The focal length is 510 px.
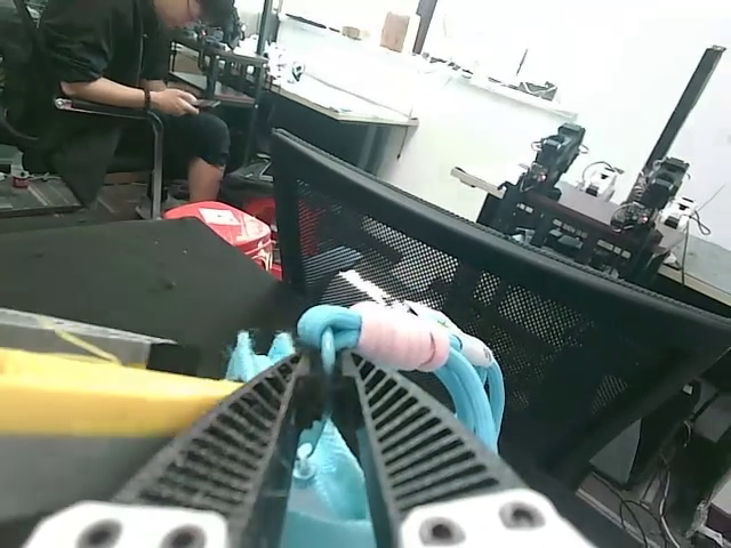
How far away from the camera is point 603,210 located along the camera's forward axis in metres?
1.244

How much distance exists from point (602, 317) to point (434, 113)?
2.143 metres

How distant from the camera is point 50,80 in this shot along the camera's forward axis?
142.1 centimetres

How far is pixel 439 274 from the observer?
1.629 feet

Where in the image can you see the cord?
(394, 338)

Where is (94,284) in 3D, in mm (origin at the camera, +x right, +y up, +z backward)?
(-282, -11, -522)

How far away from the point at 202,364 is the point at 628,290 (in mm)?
369

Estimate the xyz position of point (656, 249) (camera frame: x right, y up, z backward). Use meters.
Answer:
(0.608, 0.054, -1.113)

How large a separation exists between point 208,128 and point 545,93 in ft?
4.381

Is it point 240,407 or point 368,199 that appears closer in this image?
point 240,407

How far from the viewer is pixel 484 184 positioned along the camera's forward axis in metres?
1.537

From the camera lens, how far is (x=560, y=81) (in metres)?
2.059

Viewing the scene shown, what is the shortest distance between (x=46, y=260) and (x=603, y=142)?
1940 mm

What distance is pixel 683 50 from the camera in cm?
176.1

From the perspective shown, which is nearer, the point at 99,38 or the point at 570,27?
the point at 99,38

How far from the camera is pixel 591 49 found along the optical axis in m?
1.971

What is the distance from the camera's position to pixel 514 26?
2.164m
